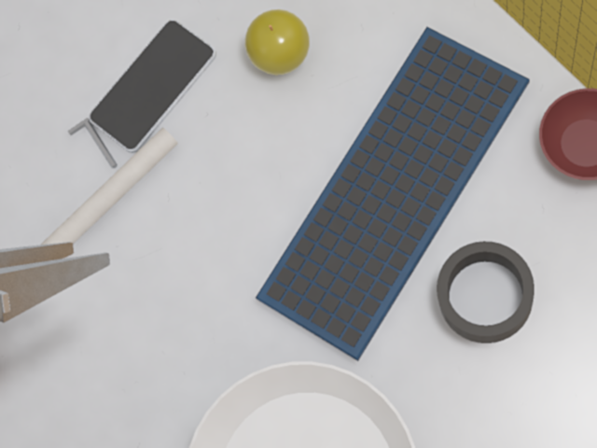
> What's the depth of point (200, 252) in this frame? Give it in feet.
About 4.3 feet.
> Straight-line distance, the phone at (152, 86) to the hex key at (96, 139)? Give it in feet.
About 0.3 feet.
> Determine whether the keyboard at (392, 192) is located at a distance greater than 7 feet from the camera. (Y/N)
N.
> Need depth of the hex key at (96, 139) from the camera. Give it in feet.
About 4.5 feet.
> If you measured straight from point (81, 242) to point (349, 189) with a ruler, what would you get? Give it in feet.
About 1.0 feet.
